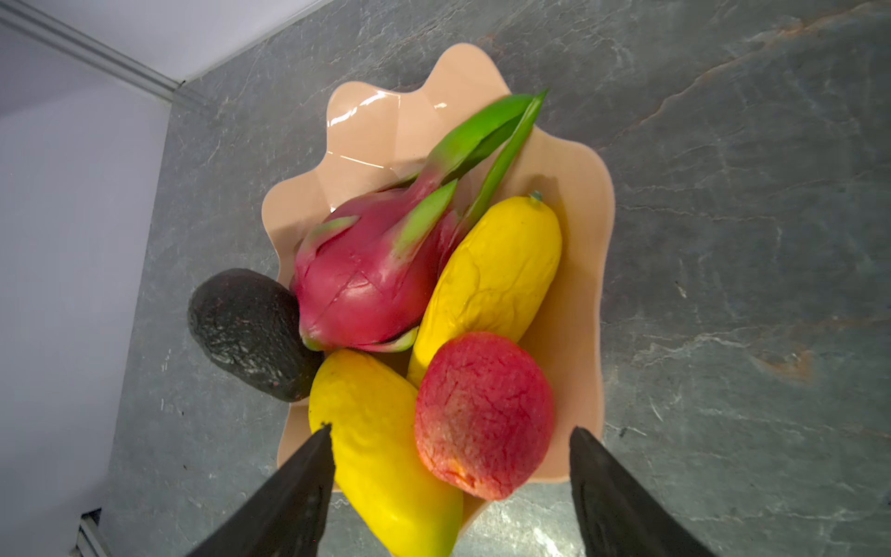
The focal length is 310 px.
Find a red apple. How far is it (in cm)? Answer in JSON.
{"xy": [481, 414], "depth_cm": 10.9}
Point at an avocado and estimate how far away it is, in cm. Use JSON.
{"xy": [246, 327], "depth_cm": 18.3}
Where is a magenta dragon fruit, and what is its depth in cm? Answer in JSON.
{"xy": [367, 284], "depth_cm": 15.7}
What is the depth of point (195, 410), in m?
0.39
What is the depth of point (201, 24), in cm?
44.4
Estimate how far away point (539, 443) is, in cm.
11.1
